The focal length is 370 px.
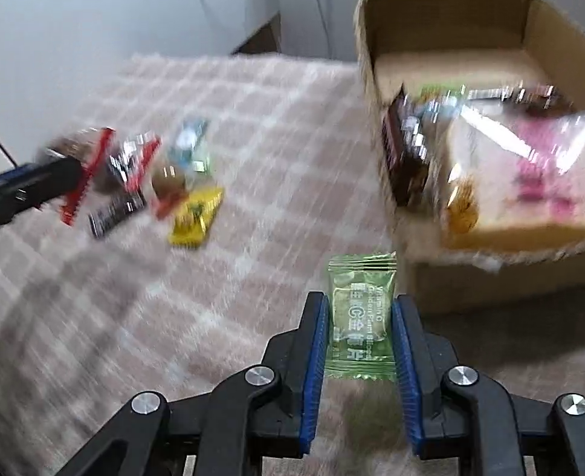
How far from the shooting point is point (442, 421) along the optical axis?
6.7 centimetres

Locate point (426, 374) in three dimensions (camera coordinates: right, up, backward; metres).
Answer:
(0.029, -0.032, -0.077)

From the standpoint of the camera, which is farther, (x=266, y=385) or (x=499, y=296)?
(x=499, y=296)

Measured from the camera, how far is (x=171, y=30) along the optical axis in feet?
1.70

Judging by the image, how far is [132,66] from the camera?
17.07 inches

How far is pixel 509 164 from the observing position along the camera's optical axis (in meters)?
0.16

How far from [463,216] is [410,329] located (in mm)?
79

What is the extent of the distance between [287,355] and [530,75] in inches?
11.94

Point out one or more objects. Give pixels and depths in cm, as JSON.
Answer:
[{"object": "yellow packet", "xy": [196, 215], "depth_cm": 24.0}, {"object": "small green sachet", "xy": [361, 319], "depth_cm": 12.2}, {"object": "cardboard box", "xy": [534, 264], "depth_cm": 11.6}, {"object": "pink-printed bag", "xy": [534, 166], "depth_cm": 15.4}]

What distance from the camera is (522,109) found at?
176 mm

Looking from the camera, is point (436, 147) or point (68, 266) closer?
point (436, 147)

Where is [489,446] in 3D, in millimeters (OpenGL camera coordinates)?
(34, -39, -53)

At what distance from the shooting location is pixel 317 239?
21.8 centimetres

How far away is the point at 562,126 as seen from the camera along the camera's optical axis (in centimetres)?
15.9

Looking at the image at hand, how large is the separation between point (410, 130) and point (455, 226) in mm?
65

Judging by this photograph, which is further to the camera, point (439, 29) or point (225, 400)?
point (439, 29)

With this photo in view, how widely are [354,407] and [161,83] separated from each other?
1.243 feet

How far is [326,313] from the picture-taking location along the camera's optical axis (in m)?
0.12
